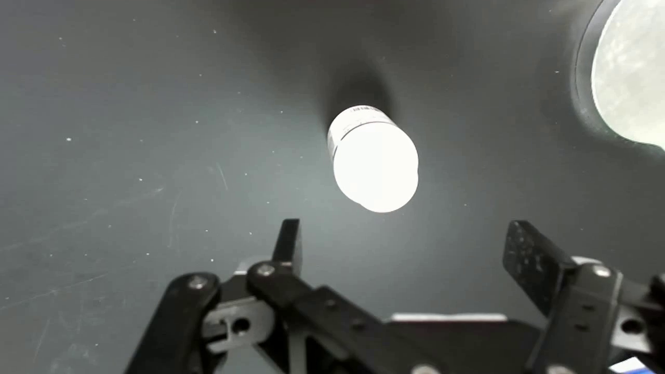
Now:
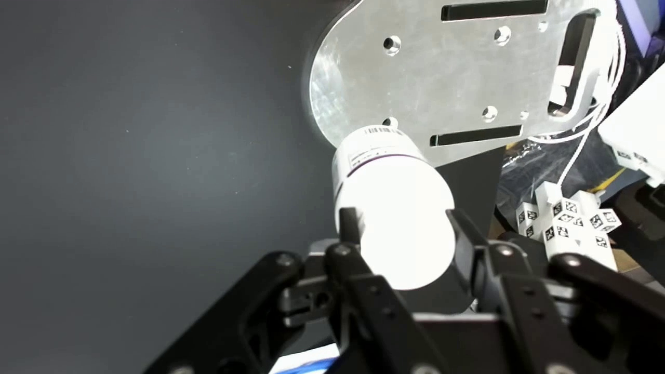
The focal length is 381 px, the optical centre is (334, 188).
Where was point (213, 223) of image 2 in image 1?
[491, 252]
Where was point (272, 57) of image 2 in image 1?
[535, 68]
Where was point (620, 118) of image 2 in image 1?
out of view
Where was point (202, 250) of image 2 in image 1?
[483, 282]
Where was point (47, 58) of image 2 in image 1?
hidden
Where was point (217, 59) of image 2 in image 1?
[482, 89]
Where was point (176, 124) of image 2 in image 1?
[450, 164]
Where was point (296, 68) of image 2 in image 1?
[560, 70]
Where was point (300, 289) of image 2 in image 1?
on the gripper
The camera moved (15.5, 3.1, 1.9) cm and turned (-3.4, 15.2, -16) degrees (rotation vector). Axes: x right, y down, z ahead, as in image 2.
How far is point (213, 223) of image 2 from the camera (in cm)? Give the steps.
Match in image 1: (491, 252)
Lens distortion: small
Without the rotation = (491, 252) rotated by (3.4, -15.2, 16) degrees = (364, 250)
Shift in x = 364 − 213 = 151 px
Pixels from centre = 364 − 334 = 30 px
Depth = (focal length × move right − pixels from centre × move ahead) ÷ shift = (381 × 15.5 − 30 × 1.9) ÷ 151 = (5905.5 − 57) ÷ 151 = 5848.5 ÷ 151 = 38.7 cm
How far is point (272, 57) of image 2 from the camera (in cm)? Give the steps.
Match in image 1: (535, 68)
Lens distortion: small
Without the rotation = (535, 68) rotated by (3.4, -15.2, 16) degrees = (447, 99)
Shift in x = 447 − 272 = 175 px
Pixels from centre = 447 − 334 = 113 px
Depth = (focal length × move right − pixels from centre × move ahead) ÷ shift = (381 × 15.5 − 113 × 1.9) ÷ 175 = (5905.5 − 214.7) ÷ 175 = 5690.8 ÷ 175 = 32.5 cm
